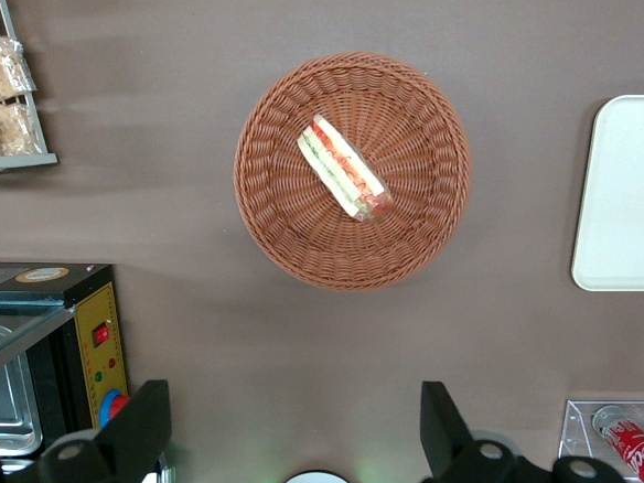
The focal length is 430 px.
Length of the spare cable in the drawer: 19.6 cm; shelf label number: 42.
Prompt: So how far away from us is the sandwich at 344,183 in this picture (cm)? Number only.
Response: 48.3

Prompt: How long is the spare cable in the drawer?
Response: The spare cable in the drawer is 19.6 cm long.

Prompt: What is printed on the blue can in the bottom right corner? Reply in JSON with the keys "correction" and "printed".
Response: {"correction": "The can is red, not blue.", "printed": "white lettering"}

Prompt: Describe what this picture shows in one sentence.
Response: A wrapped sandwich lies in a round wicker basket on a grey surface, with a white tray, a red can, a black and yellow appliance and some packaged food around the edges, and dark gripper parts at the bottom.

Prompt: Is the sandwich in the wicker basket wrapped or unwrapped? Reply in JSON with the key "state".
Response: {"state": "wrapped"}

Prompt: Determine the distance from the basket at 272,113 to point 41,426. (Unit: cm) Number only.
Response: 50.2

